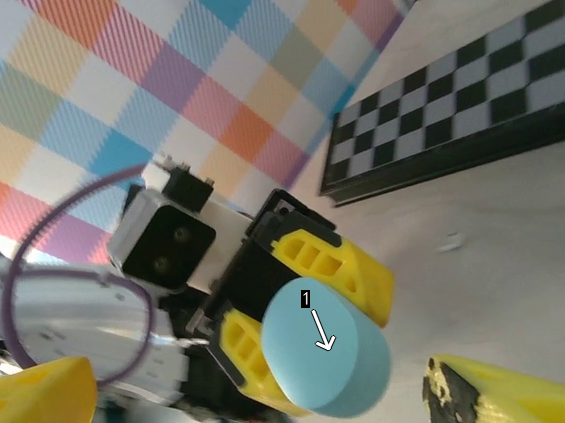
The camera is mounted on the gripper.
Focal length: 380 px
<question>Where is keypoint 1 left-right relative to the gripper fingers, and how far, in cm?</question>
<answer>right by 2.5</answer>
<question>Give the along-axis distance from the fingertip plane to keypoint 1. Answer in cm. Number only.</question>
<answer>3.2</answer>
